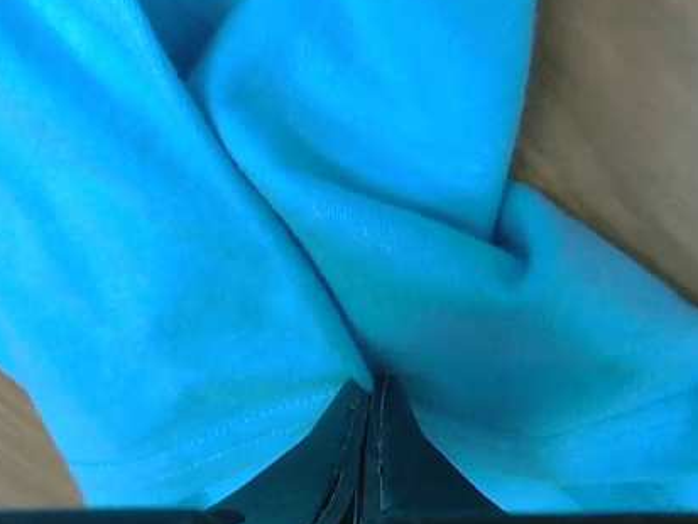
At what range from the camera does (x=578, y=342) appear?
12.6 cm

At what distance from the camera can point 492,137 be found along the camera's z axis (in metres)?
0.11

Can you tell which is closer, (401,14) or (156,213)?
(401,14)

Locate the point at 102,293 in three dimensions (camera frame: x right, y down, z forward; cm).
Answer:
(-5.2, 0.7, 14.6)

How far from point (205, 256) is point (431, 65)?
0.189ft

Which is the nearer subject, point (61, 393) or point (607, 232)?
point (607, 232)

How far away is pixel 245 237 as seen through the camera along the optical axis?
5.17 inches

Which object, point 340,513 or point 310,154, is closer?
point 340,513

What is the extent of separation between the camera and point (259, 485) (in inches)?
3.39

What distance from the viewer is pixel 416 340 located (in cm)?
13.5

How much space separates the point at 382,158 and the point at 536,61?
1.27 inches

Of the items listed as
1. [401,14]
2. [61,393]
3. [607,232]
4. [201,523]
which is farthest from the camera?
[61,393]

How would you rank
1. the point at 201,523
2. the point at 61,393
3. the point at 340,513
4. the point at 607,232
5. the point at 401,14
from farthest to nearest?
the point at 61,393 > the point at 607,232 > the point at 401,14 > the point at 340,513 > the point at 201,523

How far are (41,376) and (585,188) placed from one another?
13.0 cm

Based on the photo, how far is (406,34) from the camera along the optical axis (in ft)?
0.36

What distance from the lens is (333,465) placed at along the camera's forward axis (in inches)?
3.62

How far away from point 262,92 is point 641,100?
0.217 feet

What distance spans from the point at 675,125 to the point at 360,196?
5.8cm

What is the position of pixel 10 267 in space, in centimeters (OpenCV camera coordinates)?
(-7.3, 0.1, 15.0)

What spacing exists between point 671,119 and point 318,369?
0.278 ft

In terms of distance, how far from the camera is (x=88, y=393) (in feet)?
0.53

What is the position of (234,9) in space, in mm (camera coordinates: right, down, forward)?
(-19, -43, 117)

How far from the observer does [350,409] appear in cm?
11.9
